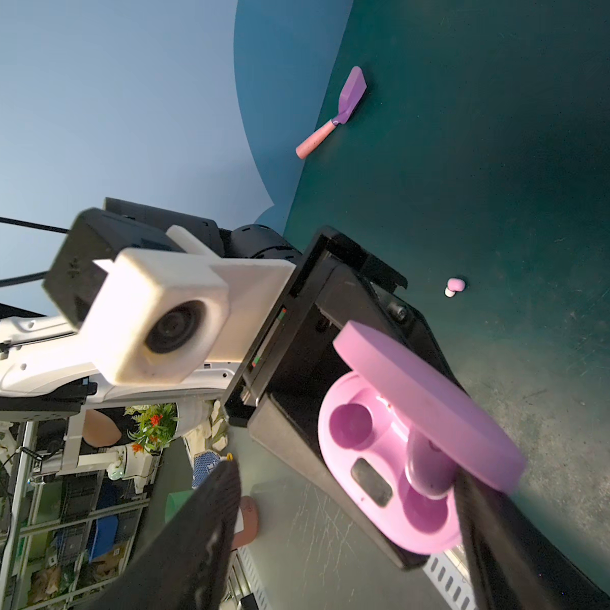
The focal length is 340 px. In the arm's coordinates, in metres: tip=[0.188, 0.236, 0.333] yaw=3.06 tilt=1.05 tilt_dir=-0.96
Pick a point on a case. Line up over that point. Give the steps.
Case: at (382, 475)
Where the gripper would land: (385, 462)
Offset right in the picture: about -0.002 m
Offset up in the picture: about -0.004 m
Picture right, in the arm's axes = (cos(yaw), sin(yaw)) = (cos(3.06), sin(3.06)) = (-0.997, 0.082)
Picture up, in the arm's axes = (-sin(yaw), cos(yaw)) = (-0.082, -0.997)
Move = offset right * picture right + offset up * picture up = -0.002 * (-0.997, 0.082) + (-0.004) * (-0.082, -0.997) = (0.002, 0.004) m
Goal = tip + move = (0.188, 0.236) + (0.002, 0.004) = (0.190, 0.240) m
Distance to move = sqrt(0.002^2 + 0.004^2) = 0.004 m
Lined up before moving (within 0.02 m)? 0.004 < 0.02, so yes
